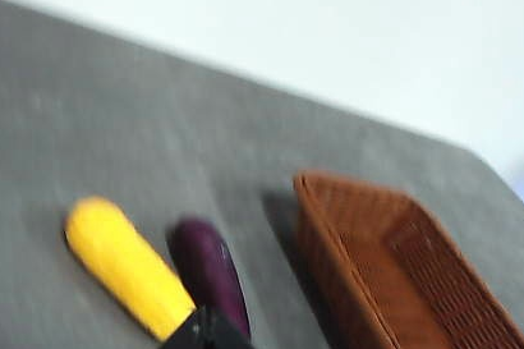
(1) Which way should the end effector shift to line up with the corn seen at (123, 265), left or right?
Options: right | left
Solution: left
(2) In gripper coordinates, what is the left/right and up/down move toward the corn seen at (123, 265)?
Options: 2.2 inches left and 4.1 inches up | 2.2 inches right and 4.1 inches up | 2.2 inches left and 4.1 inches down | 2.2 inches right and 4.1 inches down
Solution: 2.2 inches left and 4.1 inches down
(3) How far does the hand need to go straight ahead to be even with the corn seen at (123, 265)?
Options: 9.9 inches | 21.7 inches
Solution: 9.9 inches
